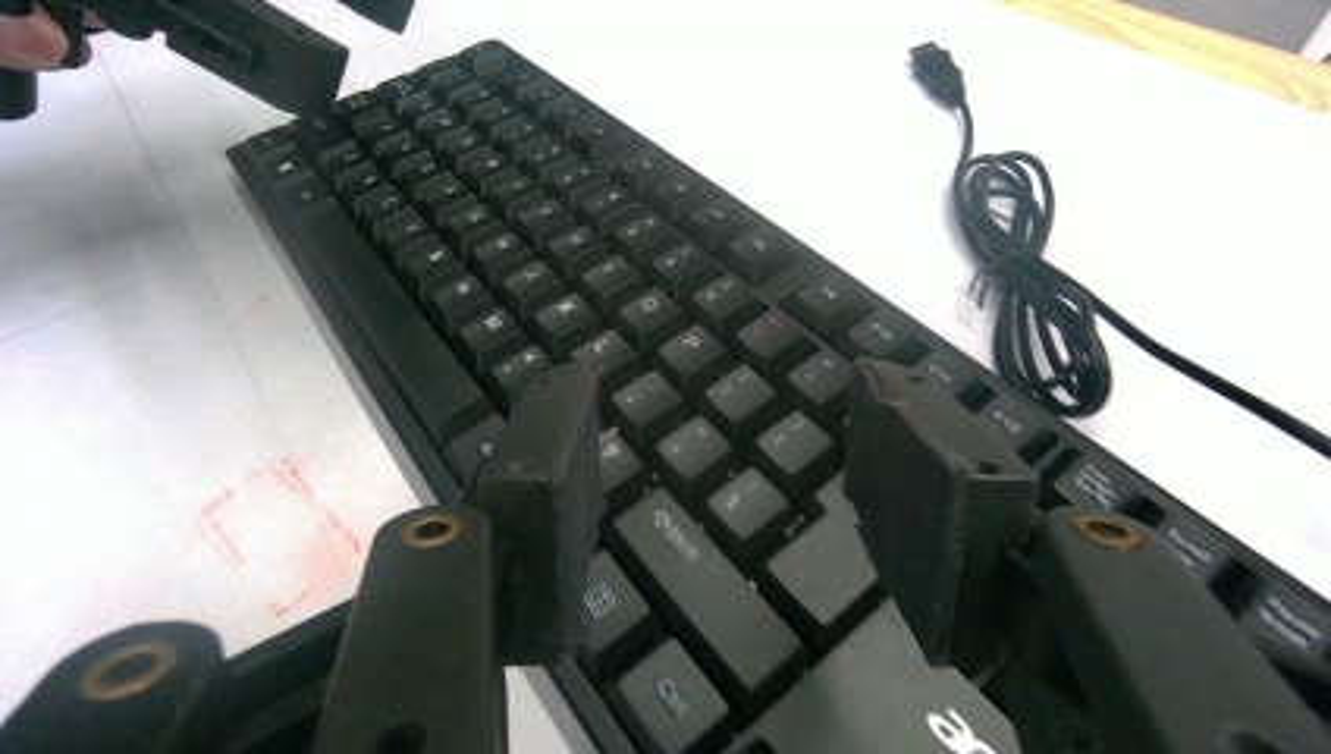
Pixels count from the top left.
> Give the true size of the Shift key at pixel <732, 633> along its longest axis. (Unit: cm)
4.7 centimeters
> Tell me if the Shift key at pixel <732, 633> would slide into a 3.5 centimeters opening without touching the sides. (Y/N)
Y
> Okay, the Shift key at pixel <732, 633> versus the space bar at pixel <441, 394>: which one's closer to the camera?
The Shift key
